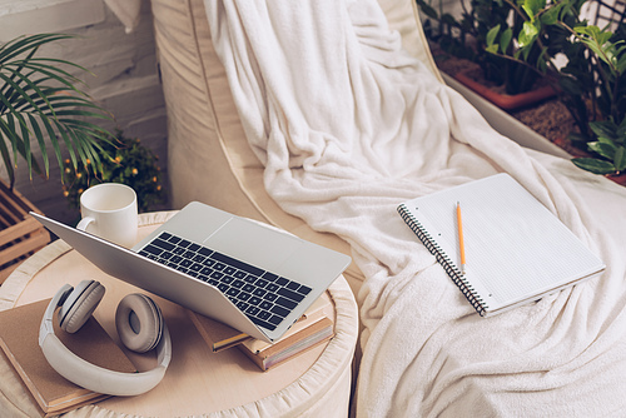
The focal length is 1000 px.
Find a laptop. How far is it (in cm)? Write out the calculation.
Location: (218, 267)
Edge pixels: (33, 214), (328, 284)
Span in the image = √((328 - 33)² + (284 - 214)²) = 303 px
Physical span ≈ 36.1 cm
Distance from the camera = focal length · physical span / span in the image = 1000 · 36.1 / 303 = 119.1 cm
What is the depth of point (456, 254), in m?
1.35
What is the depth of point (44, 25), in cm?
165.8
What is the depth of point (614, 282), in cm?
132.5
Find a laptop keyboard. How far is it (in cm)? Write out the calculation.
Location: (230, 278)
Edge pixels: (150, 242), (294, 307)
Span in the image = √((294 - 150)² + (307 - 242)²) = 158 px
Physical span ≈ 18.7 cm
Distance from the camera = focal length · physical span / span in the image = 1000 · 18.7 / 158 = 118.4 cm
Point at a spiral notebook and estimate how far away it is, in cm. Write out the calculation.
Location: (498, 242)
Edge pixels: (401, 204), (591, 277)
Span in the image = √((591 - 401)² + (277 - 204)²) = 204 px
Physical span ≈ 28.1 cm
Distance from the camera = focal length · physical span / span in the image = 1000 · 28.1 / 204 = 137.7 cm
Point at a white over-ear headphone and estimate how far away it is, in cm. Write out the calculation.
Location: (129, 329)
Edge pixels: (44, 318), (169, 359)
Span in the image = √((169 - 44)² + (359 - 318)²) = 132 px
Physical span ≈ 14.5 cm
Distance from the camera = focal length · physical span / span in the image = 1000 · 14.5 / 132 = 109.8 cm
